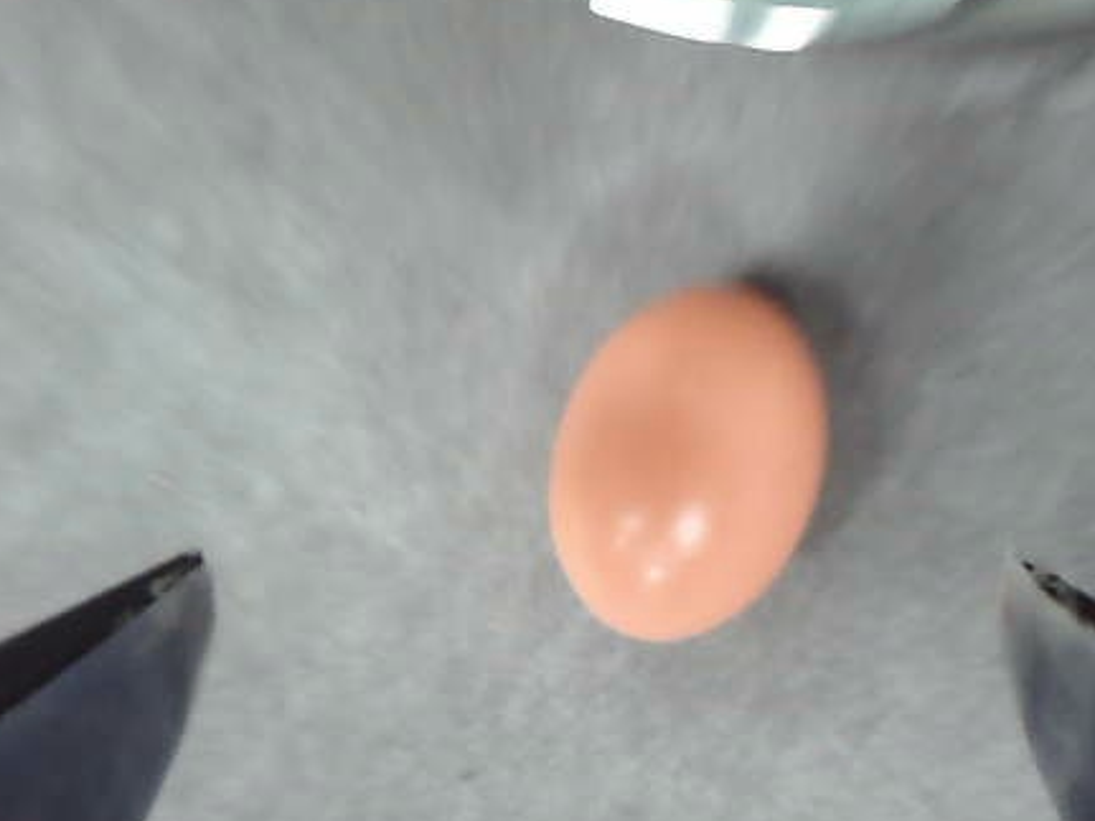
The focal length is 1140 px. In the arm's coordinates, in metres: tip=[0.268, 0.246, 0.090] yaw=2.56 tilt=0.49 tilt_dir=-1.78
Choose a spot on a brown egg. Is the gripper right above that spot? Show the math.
Brown egg: pixel (692, 443)
Where the gripper would land: (678, 556)
Error right in the image ≈ 0.002 m
Error up in the image ≈ 0.018 m
Image right, in the arm's axes = (cos(yaw), sin(yaw)) = (cos(2.56), sin(2.56)) = (-0.836, 0.549)
Image up, in the arm's axes = (-sin(yaw), cos(yaw)) = (-0.549, -0.836)
Move = error right × image right + error up × image up = 0.002 × (-0.836, 0.549) + 0.018 × (-0.549, -0.836) = (-0.012, -0.014) m
Goal = tip + move = (0.268, 0.246) + (-0.012, -0.014) = (0.256, 0.232) m
Distance to move = √((-0.012)² + (-0.014)²) = 0.018 m
Lined up (within 0.02 m)? 0.018 < 0.02, so yes
